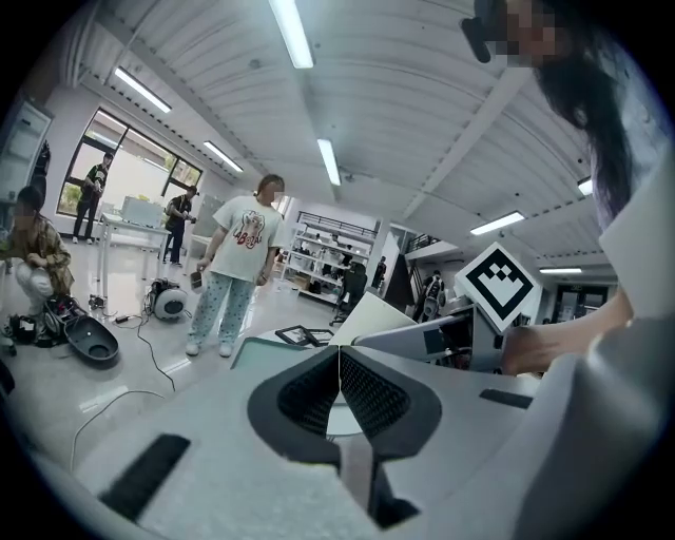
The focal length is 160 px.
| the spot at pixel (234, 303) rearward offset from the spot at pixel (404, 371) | 3.4 ft |
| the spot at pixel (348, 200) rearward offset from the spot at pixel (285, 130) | 7.0 ft |
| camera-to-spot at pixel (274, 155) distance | 9.5 ft |
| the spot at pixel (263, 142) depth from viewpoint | 8.1 ft |
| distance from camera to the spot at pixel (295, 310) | 9.1 ft |
